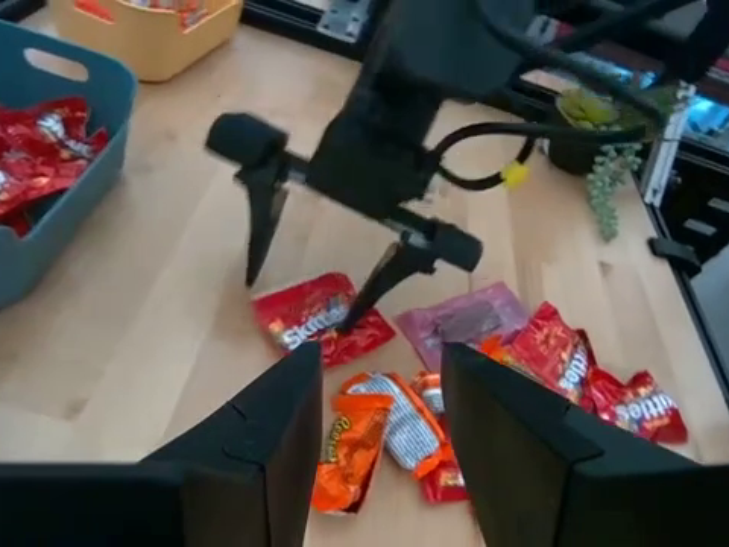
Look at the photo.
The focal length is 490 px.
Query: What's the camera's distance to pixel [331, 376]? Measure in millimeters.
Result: 328 millimeters from the camera.
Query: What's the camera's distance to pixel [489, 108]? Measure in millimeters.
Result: 653 millimeters from the camera.
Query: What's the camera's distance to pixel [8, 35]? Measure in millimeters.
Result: 348 millimeters from the camera.
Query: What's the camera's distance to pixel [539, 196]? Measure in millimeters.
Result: 548 millimeters from the camera.
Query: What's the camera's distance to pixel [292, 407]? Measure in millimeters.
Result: 72 millimeters from the camera.
